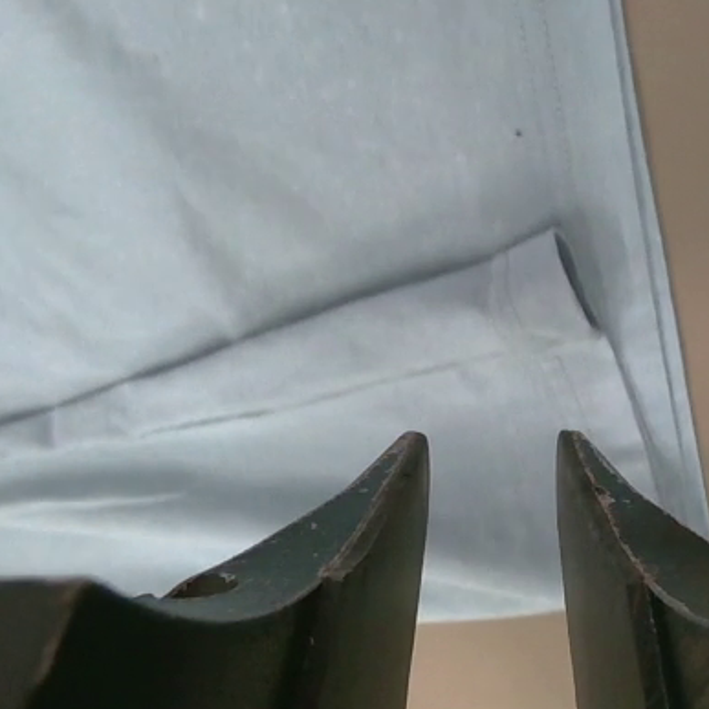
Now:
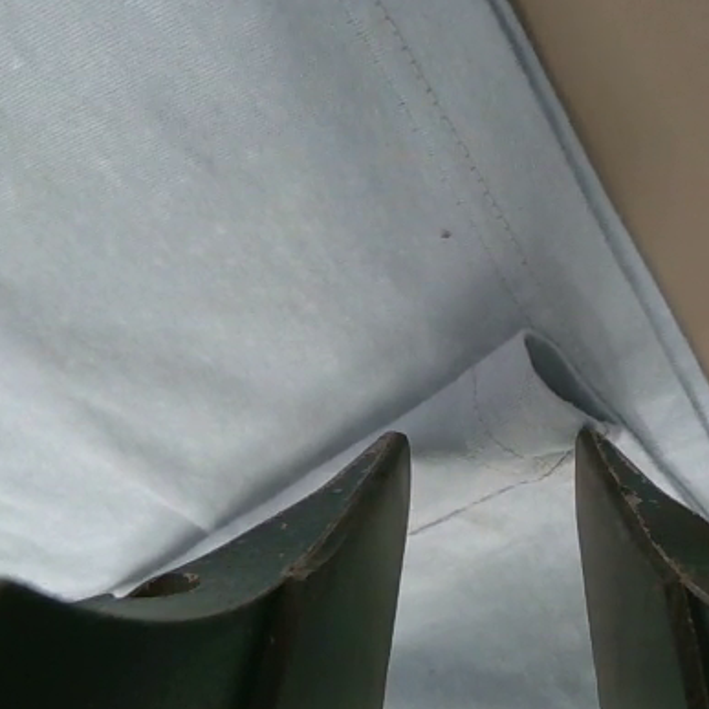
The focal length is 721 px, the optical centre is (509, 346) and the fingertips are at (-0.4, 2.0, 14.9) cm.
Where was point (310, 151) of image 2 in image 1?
[443, 43]
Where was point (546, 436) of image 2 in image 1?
[550, 318]
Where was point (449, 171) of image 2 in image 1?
[538, 86]
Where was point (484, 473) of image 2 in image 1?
[489, 333]
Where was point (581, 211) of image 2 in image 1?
[621, 141]
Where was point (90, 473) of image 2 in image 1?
[153, 263]
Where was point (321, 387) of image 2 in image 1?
[378, 234]
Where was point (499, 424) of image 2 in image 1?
[518, 295]
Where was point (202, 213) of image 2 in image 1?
[342, 67]
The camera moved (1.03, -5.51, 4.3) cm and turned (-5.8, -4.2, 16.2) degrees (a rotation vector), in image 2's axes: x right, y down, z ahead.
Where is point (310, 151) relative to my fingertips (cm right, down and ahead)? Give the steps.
Same point in image 1: (443, 43)
Lens distortion: small
With the camera's turn undone = (443, 43) rotated by (5.8, 4.2, -16.2) degrees = (398, -18)
Shift in y = -18 - 151 = -169 px
Pixels from centre = -18 - 346 = -364 px
Depth = (focal length × move down - pixels from centre × move ahead) / shift = (721 × (-5.51) - (-364) × 4.3) / (-169) = (-3972.71 - (-1565.2)) / (-169) = -2407.51 / (-169) = 14.2 cm
Right of the camera = (x - centre x) × depth / focal length = (310 - 509) × 14.2 / 721 = -3.9 cm
Down from the camera = (y - centre y) × depth / focal length = (151 - 346) × 14.2 / 721 = -3.8 cm
Offset = (right, down, depth) - fingertips = (-3.9, -3.8, 14.2) - (-0.4, 2.0, 14.9) = (-3.5, -5.8, -0.7) cm
If I closed now, would that point be between the fingertips? no
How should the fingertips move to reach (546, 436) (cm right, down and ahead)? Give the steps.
Same point in image 1: (550, 318)
Lens distortion: small
With the camera's turn undone = (550, 318) rotated by (5.8, 4.2, -16.2) degrees = (583, 227)
Shift in y = 227 - 436 = -209 px
Pixels from centre = 227 - 346 = -119 px
Depth = (focal length × move down - pixels from centre × move ahead) / shift = (721 × (-5.51) - (-119) × 4.3) / (-209) = (-3972.71 - (-511.7)) / (-209) = -3461.01 / (-209) = 16.6 cm
Right of the camera = (x - centre x) × depth / focal length = (546 - 509) × 16.6 / 721 = 0.9 cm
Down from the camera = (y - centre y) × depth / focal length = (436 - 346) × 16.6 / 721 = 2.1 cm
Offset = (right, down, depth) - fingertips = (0.9, 2.1, 16.6) - (-0.4, 2.0, 14.9) = (1.3, 0.1, 1.7) cm
If I closed now, would that point be between the fingertips? maybe
